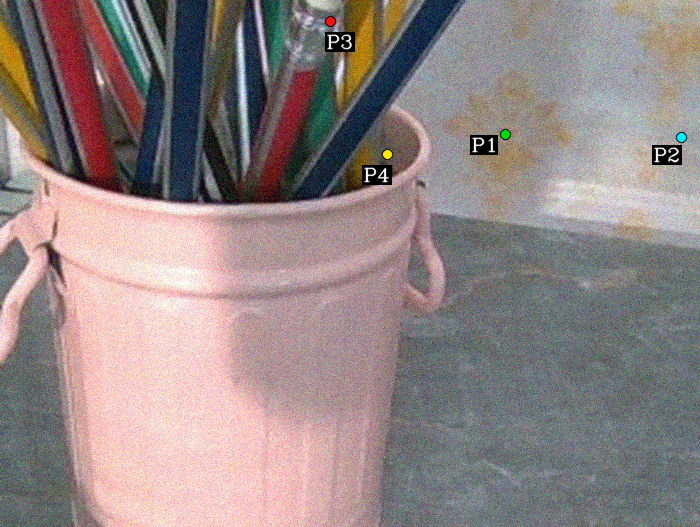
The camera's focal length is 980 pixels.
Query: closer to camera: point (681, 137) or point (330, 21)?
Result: Point (330, 21).
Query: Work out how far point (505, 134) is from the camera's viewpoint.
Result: About 495 mm.
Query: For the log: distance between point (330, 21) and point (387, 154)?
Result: About 87 mm.
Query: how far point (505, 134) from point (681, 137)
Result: About 82 mm.
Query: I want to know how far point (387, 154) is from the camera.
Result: About 250 mm.
